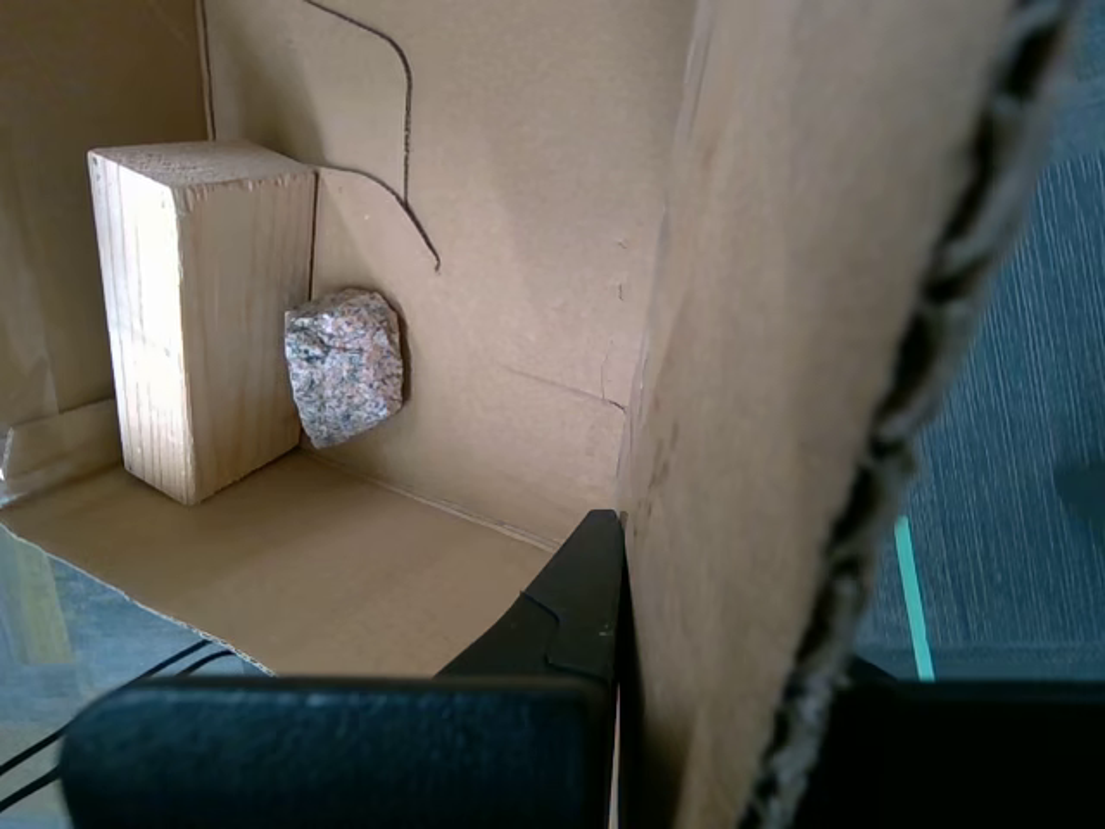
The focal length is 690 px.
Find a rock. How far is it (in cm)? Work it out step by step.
Location: (342, 353)
Opposite edges: (333, 293), (359, 432)
Apparent size = √((359 - 333)² + (432 - 293)²) = 141 px
Real size ≈ 5.1 cm
Depth = focal length · real size / apparent size = 690 · 5.1 / 141 = 25.0 cm
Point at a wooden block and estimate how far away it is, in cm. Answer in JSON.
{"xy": [201, 223], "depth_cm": 20.0}
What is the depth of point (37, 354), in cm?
22.6
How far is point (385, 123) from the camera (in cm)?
21.7
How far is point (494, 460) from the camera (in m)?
0.252
